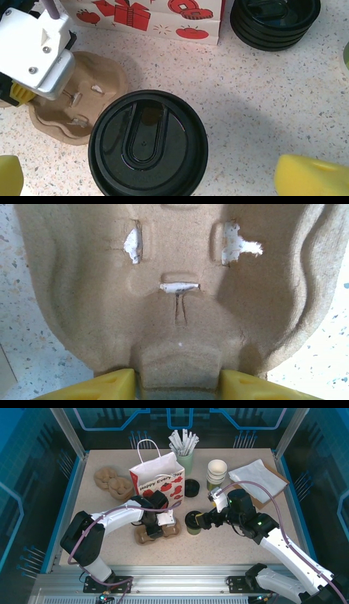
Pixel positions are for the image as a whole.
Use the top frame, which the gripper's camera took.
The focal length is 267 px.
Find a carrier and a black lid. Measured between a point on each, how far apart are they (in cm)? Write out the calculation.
Carrier: pixel (85, 101), depth ~ 34.0 cm
Black lid: pixel (148, 150), depth ~ 18.6 cm
Gap in the image plane ~ 8.0 cm
Depth gap = 34.0 - 18.6 = 15.4 cm
Distance = sqrt(gap in the image plane**2 + depth gap**2) = sqrt(8.0**2 + 15.4**2) = 17.4 cm
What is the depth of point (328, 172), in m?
0.075
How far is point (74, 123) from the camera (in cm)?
31.1
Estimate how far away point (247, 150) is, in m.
0.284
